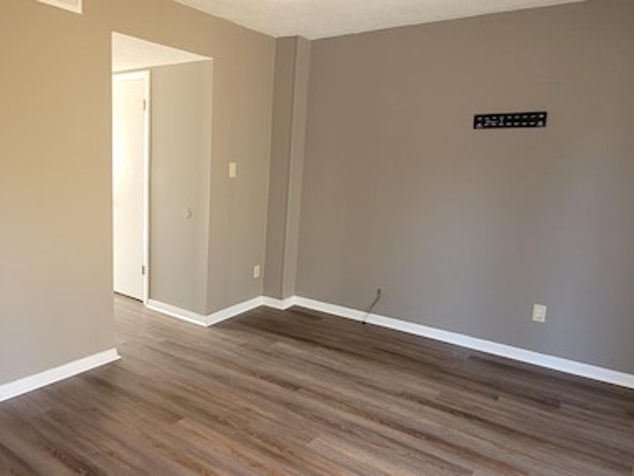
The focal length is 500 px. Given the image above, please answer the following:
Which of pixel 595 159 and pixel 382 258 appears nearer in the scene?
pixel 595 159

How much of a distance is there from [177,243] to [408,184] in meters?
1.81

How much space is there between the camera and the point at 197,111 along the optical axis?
138 inches

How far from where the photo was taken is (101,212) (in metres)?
2.75

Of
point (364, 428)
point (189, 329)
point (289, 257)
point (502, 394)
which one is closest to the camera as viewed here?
point (364, 428)

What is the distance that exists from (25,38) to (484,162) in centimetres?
284

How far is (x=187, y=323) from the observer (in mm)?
3738

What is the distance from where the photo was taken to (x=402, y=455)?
230 centimetres

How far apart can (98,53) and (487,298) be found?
2936 mm

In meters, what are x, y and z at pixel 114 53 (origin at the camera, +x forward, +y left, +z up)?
(3.22, 1.38, 1.26)

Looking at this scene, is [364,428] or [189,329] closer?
[364,428]

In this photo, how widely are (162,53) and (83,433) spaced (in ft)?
7.76

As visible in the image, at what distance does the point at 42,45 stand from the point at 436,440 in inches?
106

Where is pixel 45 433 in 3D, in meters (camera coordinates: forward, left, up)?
(2.14, 1.25, -0.91)

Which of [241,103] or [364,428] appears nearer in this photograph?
[364,428]

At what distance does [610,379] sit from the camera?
3305 millimetres

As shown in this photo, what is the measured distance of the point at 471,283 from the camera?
3656mm

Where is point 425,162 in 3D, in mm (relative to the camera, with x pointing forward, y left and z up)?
(3687, -751, 537)

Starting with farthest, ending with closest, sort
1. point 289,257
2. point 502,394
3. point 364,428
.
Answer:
point 289,257 → point 502,394 → point 364,428

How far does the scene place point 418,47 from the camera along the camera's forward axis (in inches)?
142

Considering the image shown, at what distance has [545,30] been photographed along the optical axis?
322 centimetres

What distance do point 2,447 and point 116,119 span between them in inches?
110

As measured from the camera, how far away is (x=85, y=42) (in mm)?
2478
